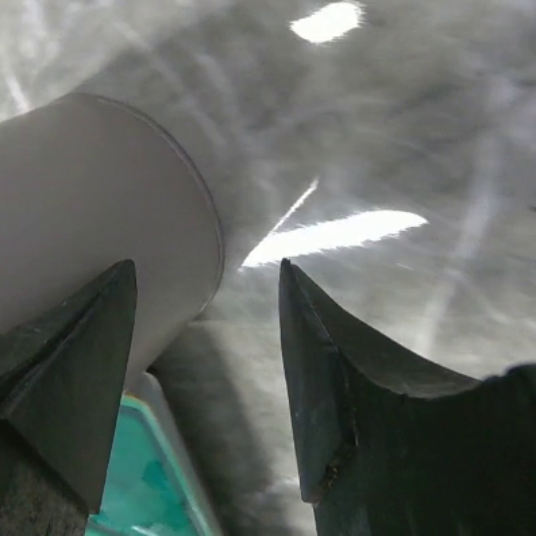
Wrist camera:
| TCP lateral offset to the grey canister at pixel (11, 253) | Left by 0.048 meters. |
